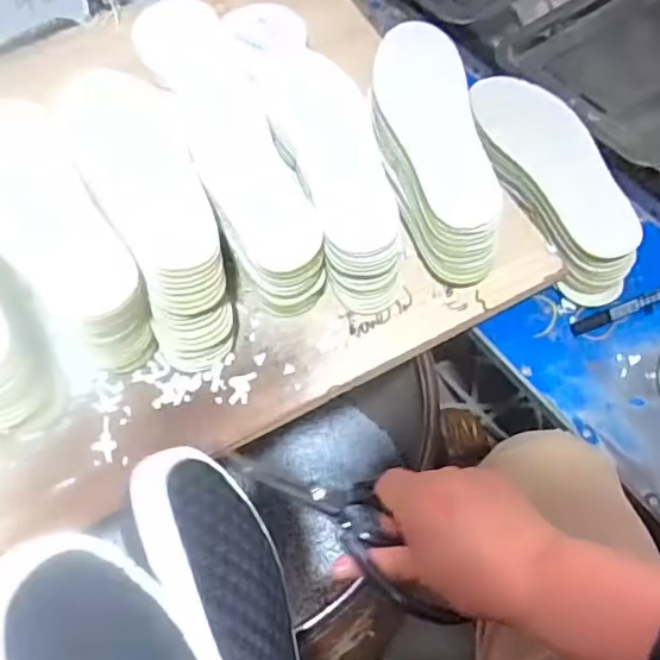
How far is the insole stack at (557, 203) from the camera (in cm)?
72.9
